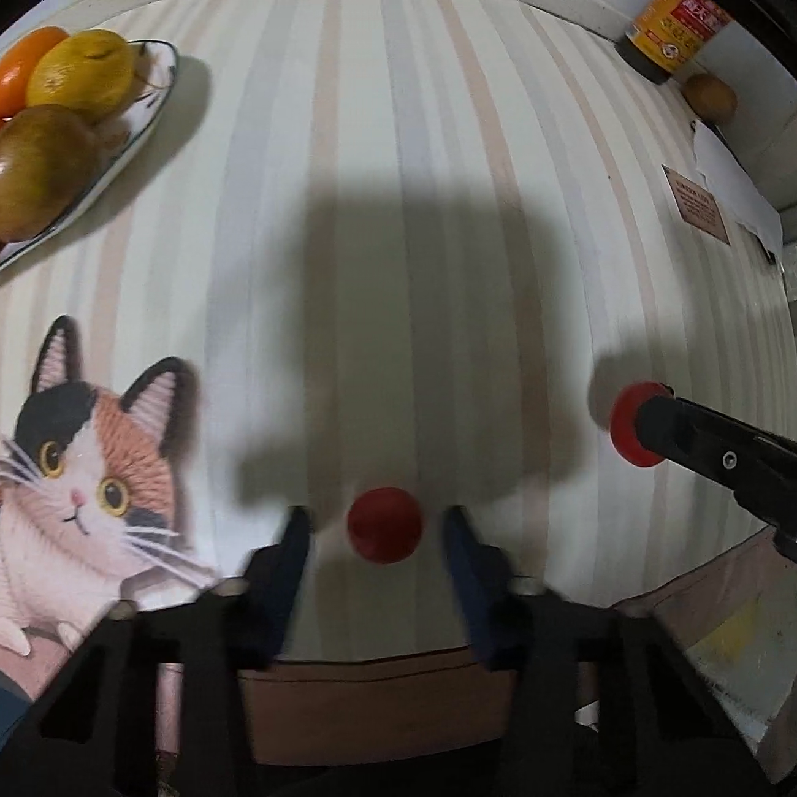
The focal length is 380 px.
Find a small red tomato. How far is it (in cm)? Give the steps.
Location: (385, 523)
Endpoints: (347, 529), (423, 522)
Size in pixels = sqrt((423 - 347)^2 + (529 - 522)^2) = 76 px
Actual size ≈ 2.6 cm
Distance from the camera = focal length * actual size / size in pixels = 380 * 2.6 / 76 = 13.0 cm
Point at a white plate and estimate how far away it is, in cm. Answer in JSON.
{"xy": [126, 146], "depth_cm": 9.8}
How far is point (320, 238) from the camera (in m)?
0.137
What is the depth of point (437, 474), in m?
0.141
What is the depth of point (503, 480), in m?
0.144
